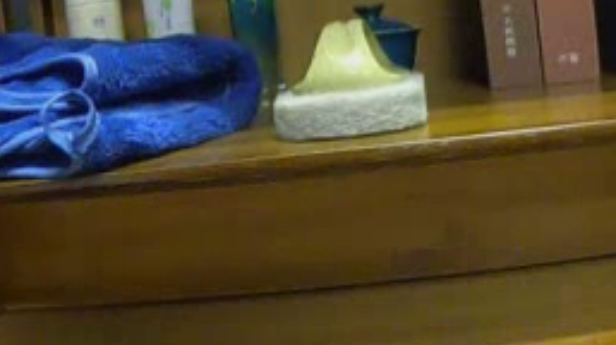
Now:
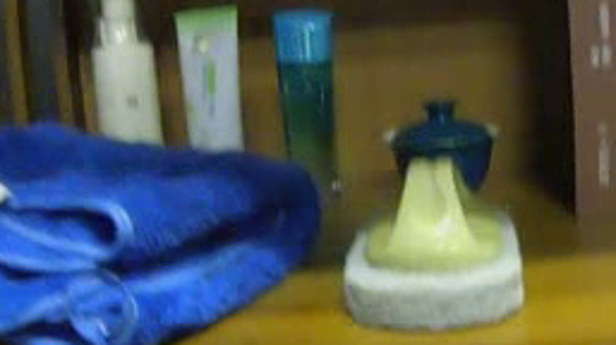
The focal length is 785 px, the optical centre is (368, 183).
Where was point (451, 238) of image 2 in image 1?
[361, 65]
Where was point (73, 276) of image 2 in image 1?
[47, 113]
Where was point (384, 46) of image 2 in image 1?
out of view
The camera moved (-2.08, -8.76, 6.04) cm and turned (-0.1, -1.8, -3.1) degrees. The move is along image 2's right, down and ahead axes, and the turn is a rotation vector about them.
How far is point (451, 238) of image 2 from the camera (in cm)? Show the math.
Match in image 1: (361, 65)
Lens distortion: too large to triangulate
Depth ≈ 30.5 cm
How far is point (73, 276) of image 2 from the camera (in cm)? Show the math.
Match in image 1: (47, 113)
Lens distortion: too large to triangulate
Depth ≈ 28.8 cm
